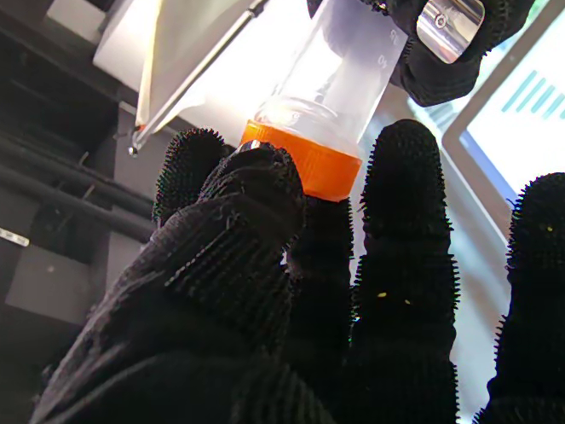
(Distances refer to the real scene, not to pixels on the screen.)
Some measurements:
Question: Measure point column 34, row 274 to point column 28, row 221, straight line. A rough figure will do.
Answer: Roughly 0.3 meters.

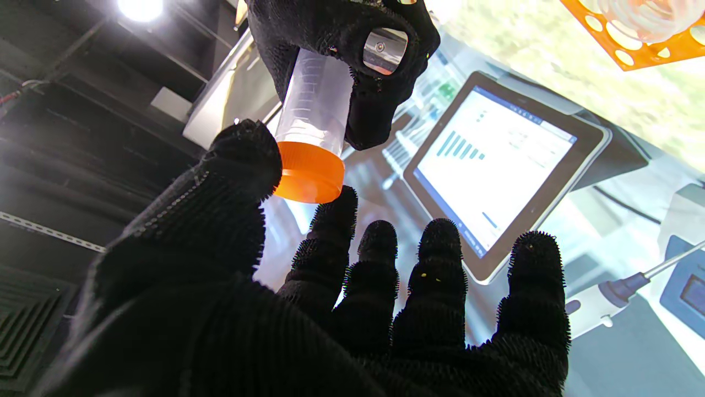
Question: Measure point column 631, row 331 to point column 157, row 182, straight line. A rough figure will do.
Answer: Roughly 3.2 meters.

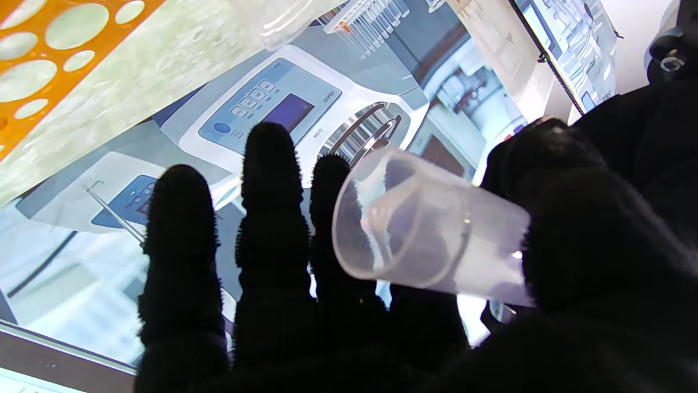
Question: Measure point column 127, row 183 to point column 69, row 380, straight line. A rough figure will do.
Answer: Roughly 0.3 meters.

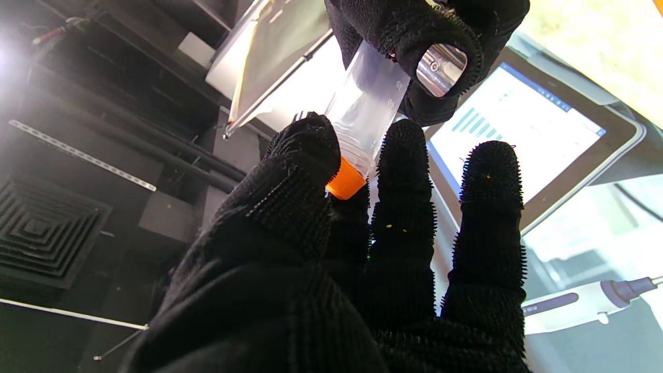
Question: Measure point column 66, row 328 to point column 279, row 55, straight line. A rough figure will do.
Answer: Roughly 1.9 meters.

